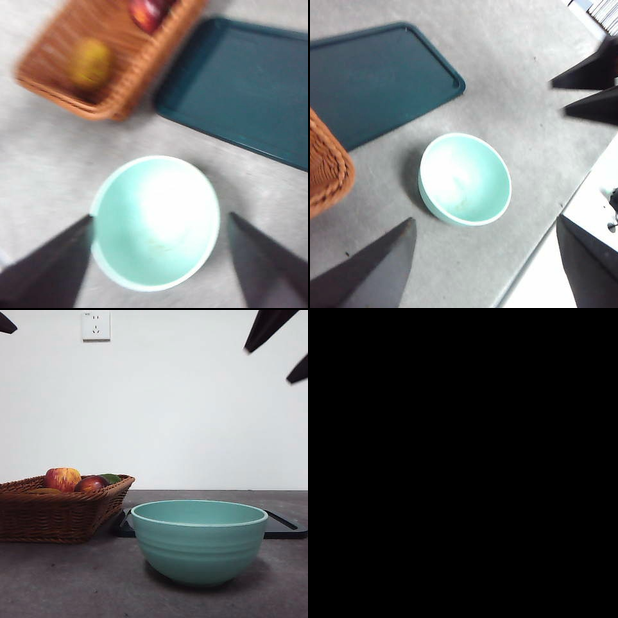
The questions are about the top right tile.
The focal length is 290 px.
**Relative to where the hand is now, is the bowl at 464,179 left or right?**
left

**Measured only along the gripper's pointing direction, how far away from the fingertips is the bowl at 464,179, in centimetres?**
26.8

